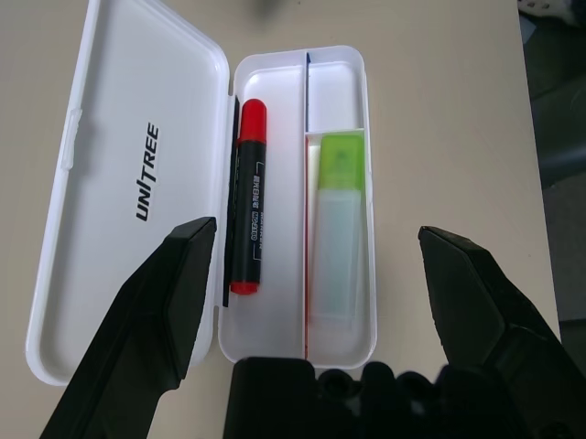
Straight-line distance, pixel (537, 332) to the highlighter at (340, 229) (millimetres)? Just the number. 141
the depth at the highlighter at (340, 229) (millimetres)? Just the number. 210
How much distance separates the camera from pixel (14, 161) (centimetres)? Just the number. 27.0
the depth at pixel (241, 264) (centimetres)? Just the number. 20.6
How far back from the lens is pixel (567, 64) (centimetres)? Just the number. 100.7
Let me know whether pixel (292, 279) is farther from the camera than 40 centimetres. No
